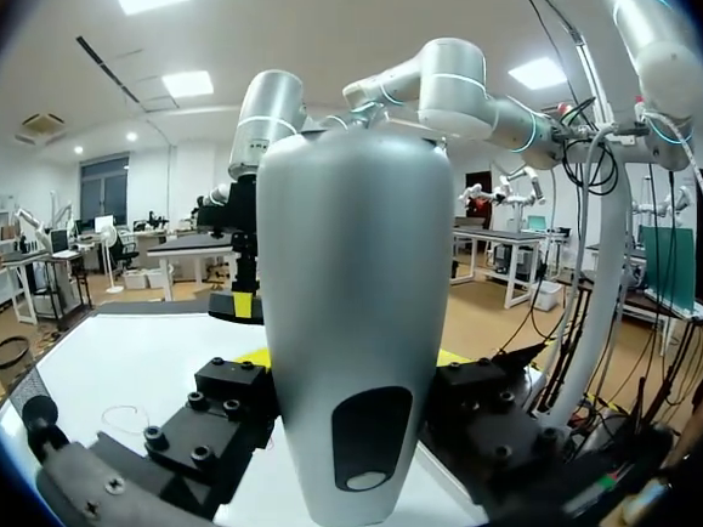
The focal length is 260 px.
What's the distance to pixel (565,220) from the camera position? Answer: ~356.7 cm.
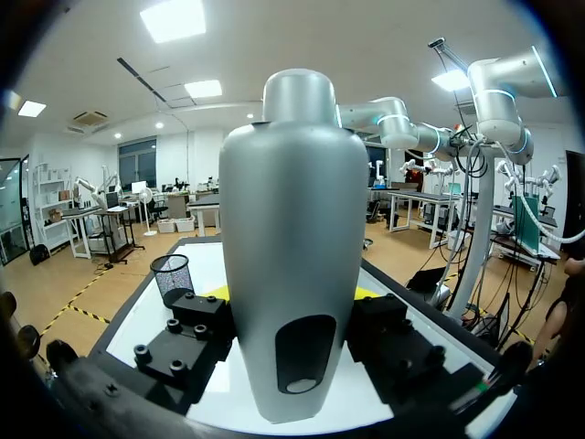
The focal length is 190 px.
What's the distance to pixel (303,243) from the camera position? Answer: ~6.1 cm.
